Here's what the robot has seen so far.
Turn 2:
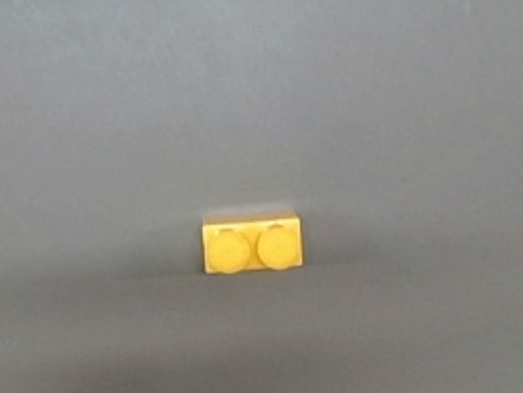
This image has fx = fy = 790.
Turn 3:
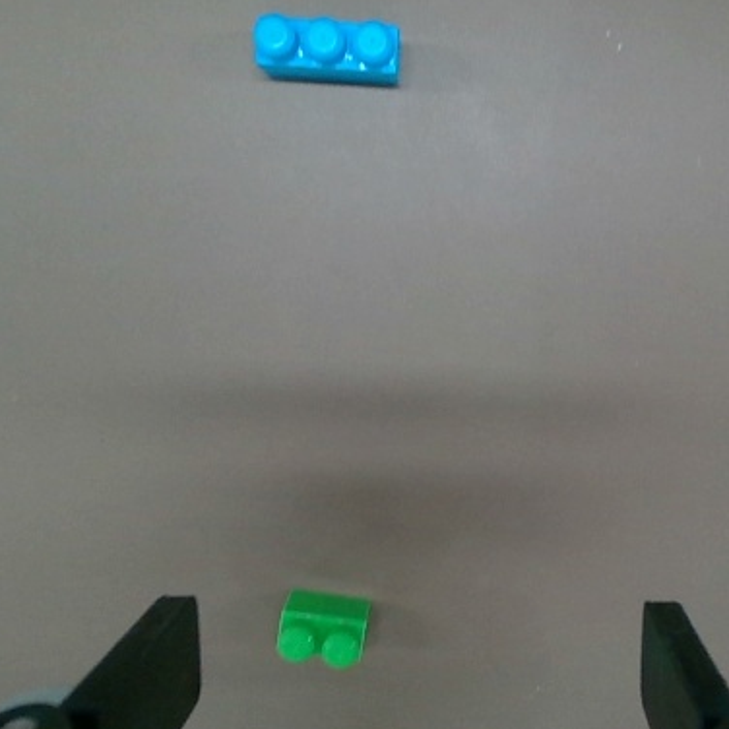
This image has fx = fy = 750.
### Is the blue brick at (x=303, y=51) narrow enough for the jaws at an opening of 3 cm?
No

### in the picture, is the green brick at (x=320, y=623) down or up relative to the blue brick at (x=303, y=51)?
down

